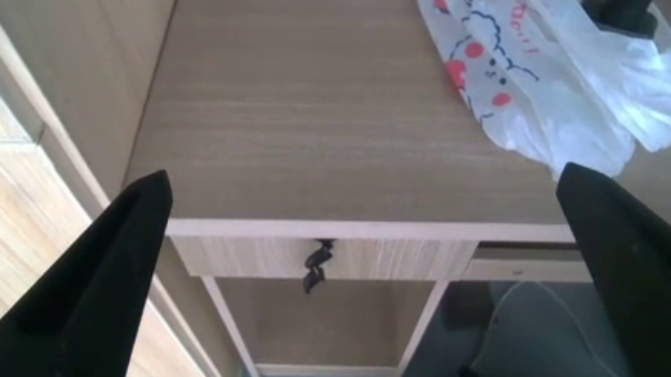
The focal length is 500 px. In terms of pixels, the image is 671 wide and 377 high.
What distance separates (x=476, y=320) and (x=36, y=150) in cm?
95.2

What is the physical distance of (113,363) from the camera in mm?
95

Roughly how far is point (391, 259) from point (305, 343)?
50.5cm

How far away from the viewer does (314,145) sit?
1.494 feet

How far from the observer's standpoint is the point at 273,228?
416 millimetres

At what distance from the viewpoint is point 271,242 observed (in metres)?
0.456

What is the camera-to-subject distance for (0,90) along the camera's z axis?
0.906 ft

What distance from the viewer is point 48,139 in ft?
1.055

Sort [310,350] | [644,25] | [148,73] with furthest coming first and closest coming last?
[310,350] → [148,73] → [644,25]

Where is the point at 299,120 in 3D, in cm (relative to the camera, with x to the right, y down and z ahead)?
(-3.5, -6.1, 47.1)

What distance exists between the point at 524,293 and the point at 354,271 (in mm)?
728

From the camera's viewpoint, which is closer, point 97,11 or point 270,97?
point 97,11

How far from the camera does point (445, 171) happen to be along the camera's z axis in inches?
17.47

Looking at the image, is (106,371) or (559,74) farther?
(559,74)

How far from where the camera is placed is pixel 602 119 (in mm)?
397

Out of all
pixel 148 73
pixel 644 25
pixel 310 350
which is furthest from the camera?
pixel 310 350

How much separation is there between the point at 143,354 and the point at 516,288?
79.1 centimetres

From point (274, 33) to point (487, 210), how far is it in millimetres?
285

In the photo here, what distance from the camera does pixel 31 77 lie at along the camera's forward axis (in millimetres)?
289

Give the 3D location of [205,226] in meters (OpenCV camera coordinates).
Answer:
(-0.107, 0.032, 0.414)

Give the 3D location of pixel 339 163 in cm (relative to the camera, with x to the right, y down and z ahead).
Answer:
(0.2, -2.0, 44.4)

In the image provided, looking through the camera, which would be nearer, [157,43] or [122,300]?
[122,300]

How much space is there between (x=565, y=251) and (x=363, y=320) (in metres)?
0.524
